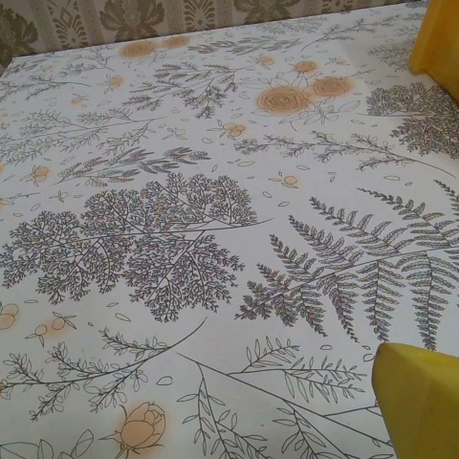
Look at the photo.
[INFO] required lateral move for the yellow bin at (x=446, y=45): right
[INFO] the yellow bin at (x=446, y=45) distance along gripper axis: 22.0 cm
